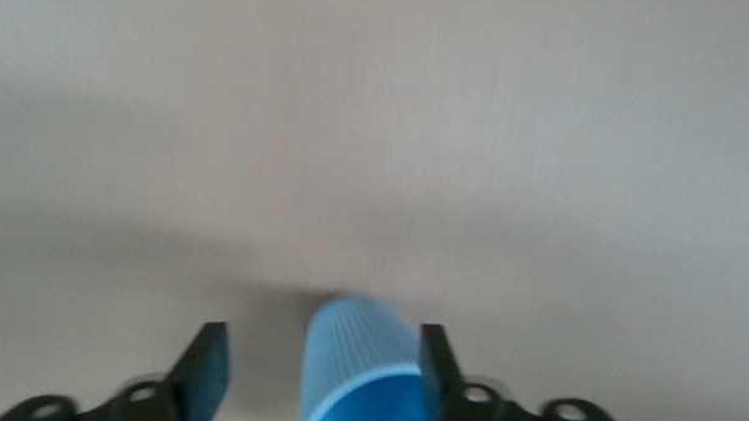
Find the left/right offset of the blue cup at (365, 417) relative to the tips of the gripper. 0.6in right
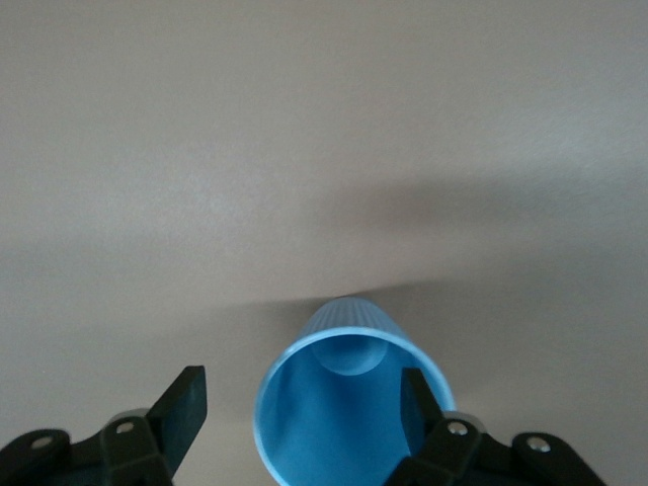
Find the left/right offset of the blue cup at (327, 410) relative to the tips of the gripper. 0.4in right
